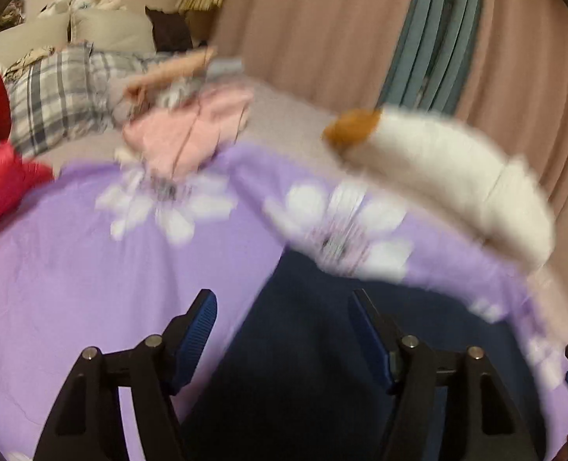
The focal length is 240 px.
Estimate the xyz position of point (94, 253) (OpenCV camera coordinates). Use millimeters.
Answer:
(-220, 26, 213)

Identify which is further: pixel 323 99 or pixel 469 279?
pixel 323 99

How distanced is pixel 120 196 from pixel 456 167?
1.815 feet

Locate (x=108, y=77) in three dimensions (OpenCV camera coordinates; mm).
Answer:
(-553, -484, 481)

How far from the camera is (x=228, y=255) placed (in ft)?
0.907

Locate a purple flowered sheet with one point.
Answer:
(70, 269)

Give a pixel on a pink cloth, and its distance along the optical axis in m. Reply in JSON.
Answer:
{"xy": [184, 137], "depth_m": 0.370}

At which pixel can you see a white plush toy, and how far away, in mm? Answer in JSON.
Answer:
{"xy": [453, 172], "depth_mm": 333}

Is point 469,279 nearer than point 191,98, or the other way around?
point 469,279

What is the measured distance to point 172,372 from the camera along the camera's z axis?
0.195ft

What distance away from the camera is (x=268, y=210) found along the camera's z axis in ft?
1.148

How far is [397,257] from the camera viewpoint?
32.8 cm

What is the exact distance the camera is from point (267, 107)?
2.262 feet

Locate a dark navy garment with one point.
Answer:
(305,367)

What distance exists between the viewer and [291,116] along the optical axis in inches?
26.58

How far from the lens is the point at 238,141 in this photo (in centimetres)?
44.0

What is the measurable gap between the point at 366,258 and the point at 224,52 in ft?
3.870

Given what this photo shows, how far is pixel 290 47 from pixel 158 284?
1.089 metres

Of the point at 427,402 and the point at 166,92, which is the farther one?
the point at 166,92

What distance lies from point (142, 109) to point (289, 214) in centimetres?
35.4

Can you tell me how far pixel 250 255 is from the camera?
0.288 metres
